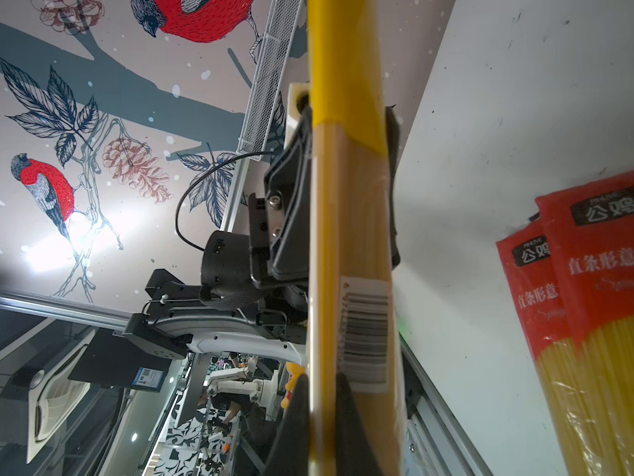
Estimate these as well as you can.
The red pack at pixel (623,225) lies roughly 24.0 centimeters from the fingertips.
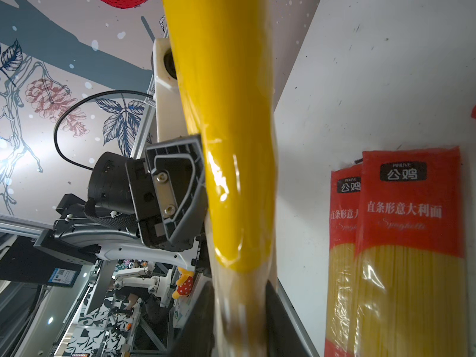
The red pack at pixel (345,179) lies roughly 25.6 centimeters from the fingertips.
